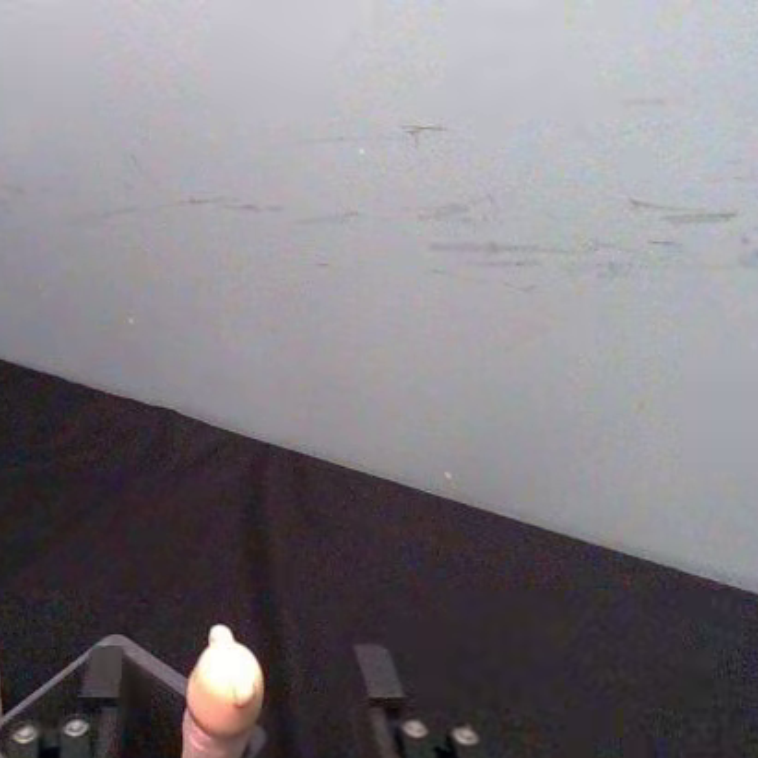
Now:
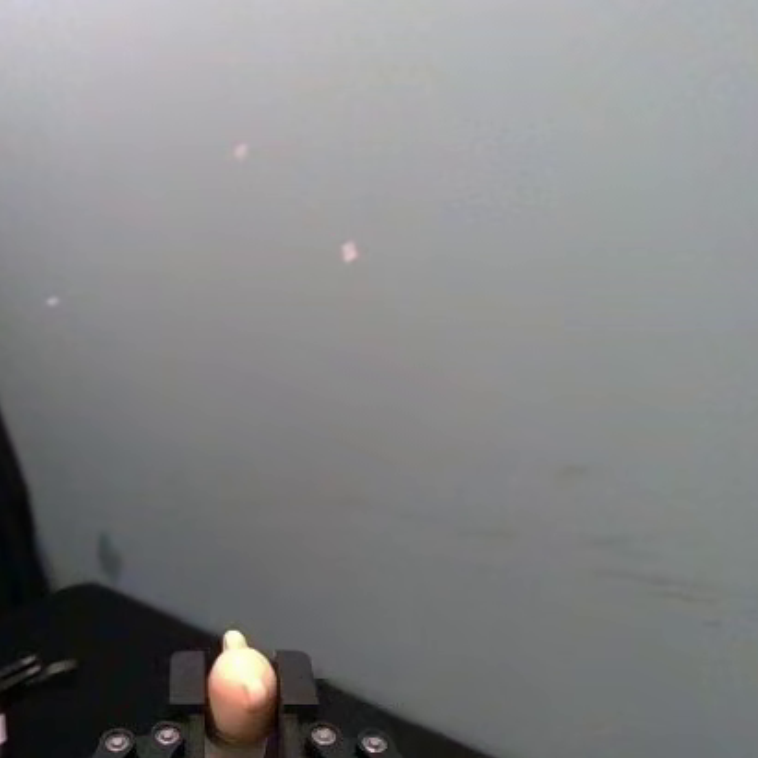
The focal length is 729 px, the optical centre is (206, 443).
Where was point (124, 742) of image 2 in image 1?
on the gripper
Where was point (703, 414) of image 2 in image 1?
[554, 37]
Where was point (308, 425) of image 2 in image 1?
[148, 110]
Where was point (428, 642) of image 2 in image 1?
[267, 350]
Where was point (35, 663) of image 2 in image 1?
out of view
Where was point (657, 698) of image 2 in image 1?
[476, 374]
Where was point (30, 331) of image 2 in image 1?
out of view
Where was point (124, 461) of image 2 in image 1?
out of view
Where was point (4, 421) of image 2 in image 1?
out of view
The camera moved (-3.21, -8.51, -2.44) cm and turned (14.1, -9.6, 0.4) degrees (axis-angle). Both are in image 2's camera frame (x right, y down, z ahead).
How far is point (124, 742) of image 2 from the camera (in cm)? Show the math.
In image 1: it moves with the camera, so can't triangulate
Depth ~ 13.3 cm
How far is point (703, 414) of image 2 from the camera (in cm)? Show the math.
In image 1: (554, 37)
Lens distortion: small
Without the rotation = (554, 37) rotated by (-14.1, 9.6, -0.4) degrees = (670, 219)
Parallax in y = 219 - 414 = -195 px
Pixels from centre = 219 - 443 = -224 px
Depth = (focal length * move down - pixels from centre * move ahead) / parallax = (729 * (-8.51) - (-224) * (-2.44)) / (-195) = (-6203.79 - 546.56) / (-195) = -6750.35 / (-195) = 34.6 cm
